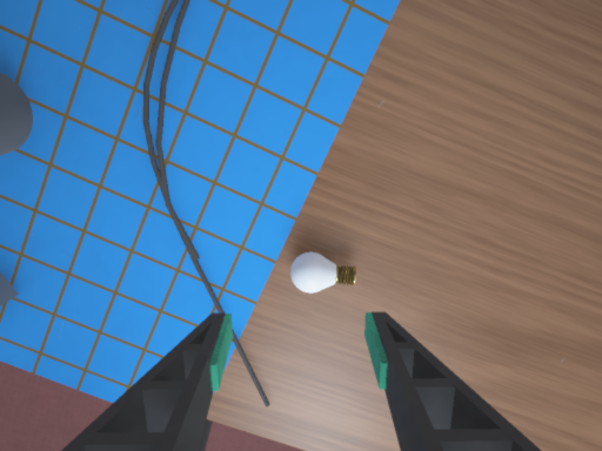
Let me check the distance from the bulb at pixel column 319, row 273 to pixel column 269, row 369.
Answer:
approx. 8.6 centimeters
distance camera the bulb at pixel column 319, row 273
Answer:
approx. 25.3 centimeters
Q: distance between pixel column 212, row 147 and pixel column 32, row 278?
Answer:
approx. 14.2 centimeters
Say the depth of pixel column 520, row 268.
Answer:
approx. 27.8 centimeters
What's the distance to pixel column 32, row 278 from the camera position?
Answer:
approx. 27.5 centimeters
